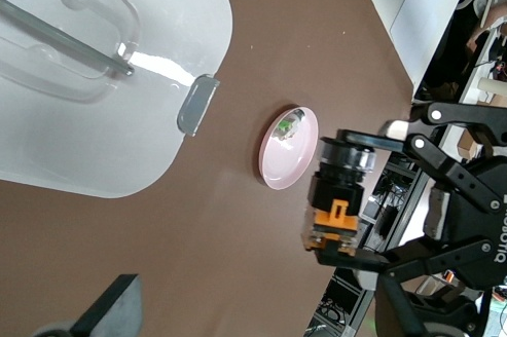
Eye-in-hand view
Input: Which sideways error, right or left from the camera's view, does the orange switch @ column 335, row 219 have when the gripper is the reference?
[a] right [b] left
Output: [a] right
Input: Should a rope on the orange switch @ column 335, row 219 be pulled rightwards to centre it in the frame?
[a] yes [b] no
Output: [b] no
